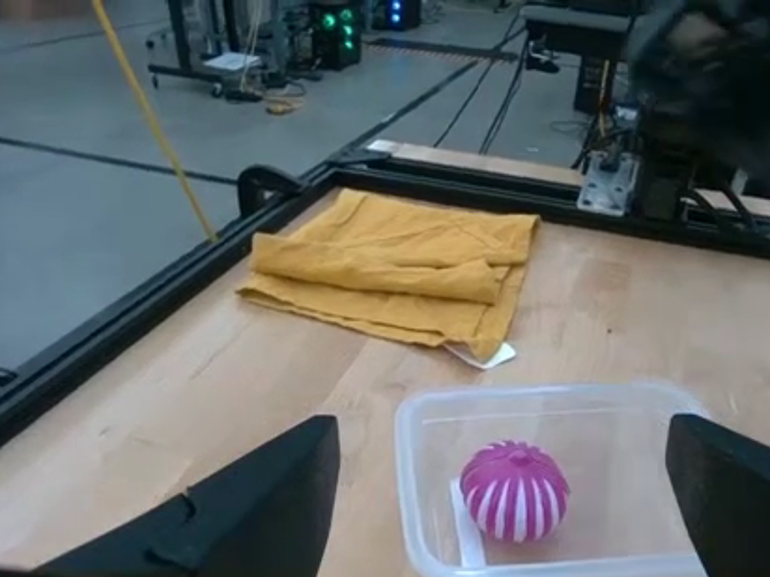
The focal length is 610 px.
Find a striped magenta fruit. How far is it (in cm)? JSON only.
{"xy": [513, 478], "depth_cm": 30.6}
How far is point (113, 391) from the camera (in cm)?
40.4
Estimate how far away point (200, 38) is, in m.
4.530
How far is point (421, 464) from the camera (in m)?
0.356
